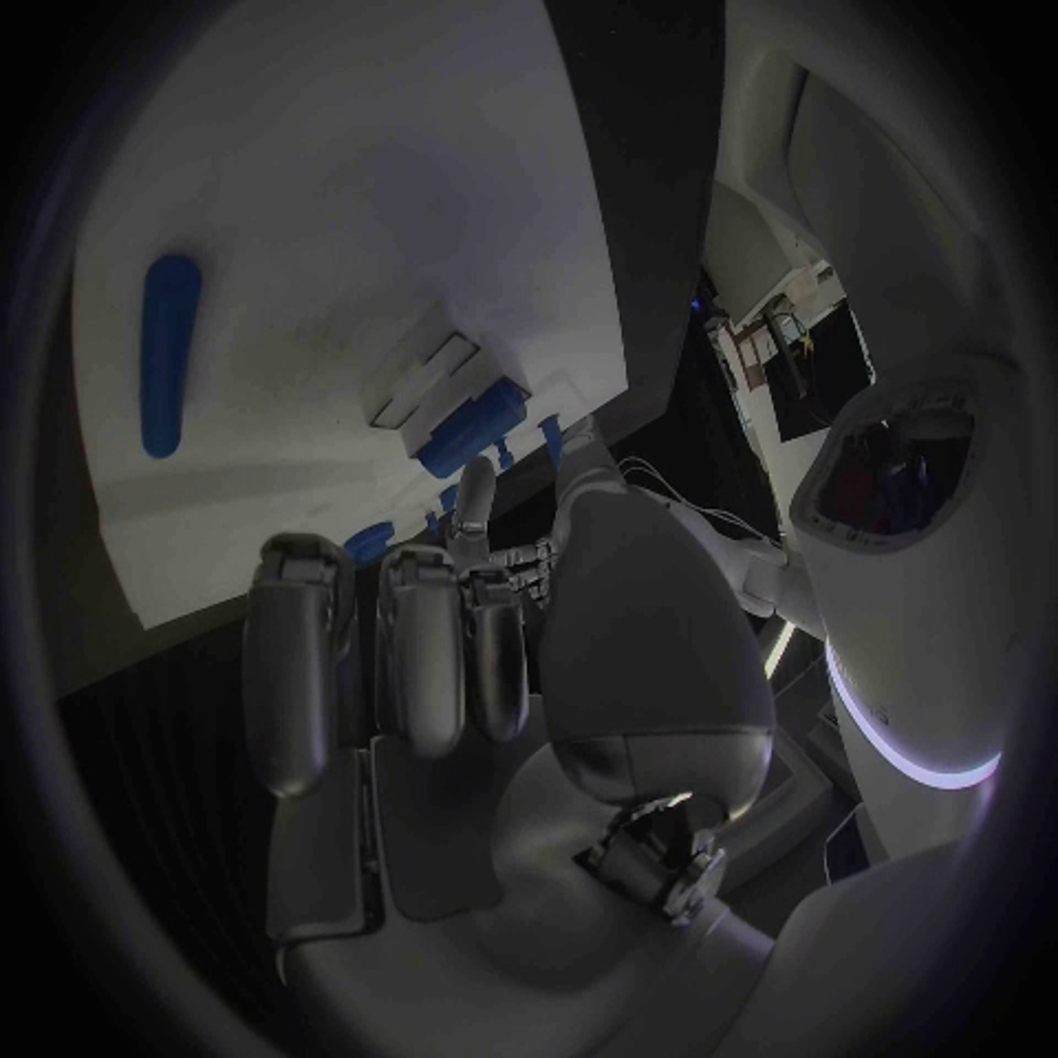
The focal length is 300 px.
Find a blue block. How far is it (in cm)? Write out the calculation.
Position in the image: (479, 424)
Opposite edges: (423, 465), (521, 391)
Span in pixels = √((521 - 423)² + (465 - 391)²) = 123 px
True span ≈ 6.1 cm
Depth = focal length × true span / span in pixels = 300 × 6.1 / 123 = 14.9 cm
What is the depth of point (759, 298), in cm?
81.4
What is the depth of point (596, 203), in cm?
8.4
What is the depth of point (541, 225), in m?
0.085
